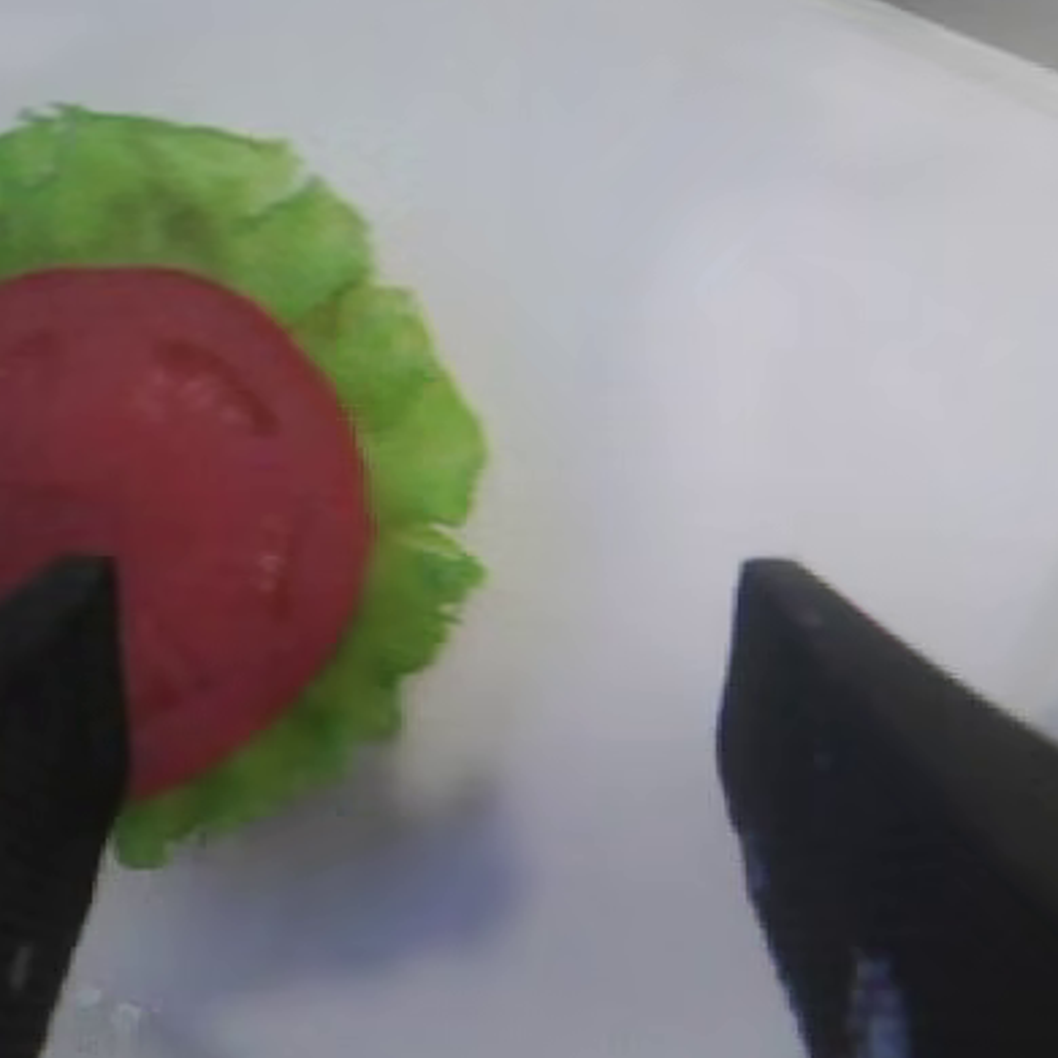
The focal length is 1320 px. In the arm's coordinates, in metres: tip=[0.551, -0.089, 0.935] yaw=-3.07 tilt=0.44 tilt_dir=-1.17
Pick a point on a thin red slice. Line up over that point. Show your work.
Thin red slice: pixel (131, 413)
Spot straight below the gripper: (514, 557)
Error right in the image ≈ -0.054 m
Error up in the image ≈ 0.023 m
Image right, in the arm's axes = (cos(yaw), sin(yaw)) = (cos(-3.07), sin(-3.07)) = (-0.997, -0.072)
Image up, in the arm's axes = (-sin(yaw), cos(yaw)) = (0.072, -0.997)
Move = error right × image right + error up × image up = -0.054 × (-0.997, -0.072) + 0.023 × (0.072, -0.997) = (0.055, -0.019) m
Goal = tip + move = (0.551, -0.089) + (0.055, -0.019) = (0.606, -0.108) m
Distance to move = √(0.055² + (-0.019)²) = 0.058 m
Lined up already (within 0.02 m)? 0.058 ≥ 0.02, so no
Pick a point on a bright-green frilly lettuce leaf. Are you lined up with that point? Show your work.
Bright-green frilly lettuce leaf: pixel (82, 188)
Spot straight below the gripper: (514, 557)
Error right in the image ≈ -0.065 m
Error up in the image ≈ 0.058 m
Image right, in the arm's axes = (cos(yaw), sin(yaw)) = (cos(-3.07), sin(-3.07)) = (-0.997, -0.072)
Image up, in the arm's axes = (-sin(yaw), cos(yaw)) = (0.072, -0.997)
Move = error right × image right + error up × image up = -0.065 × (-0.997, -0.072) + 0.058 × (0.072, -0.997) = (0.069, -0.053) m
Goal = tip + move = (0.551, -0.089) + (0.069, -0.053) = (0.620, -0.142) m
Distance to move = √(0.069² + (-0.053)²) = 0.087 m
Lined up (within 0.02 m)? 0.087 ≥ 0.02, so no
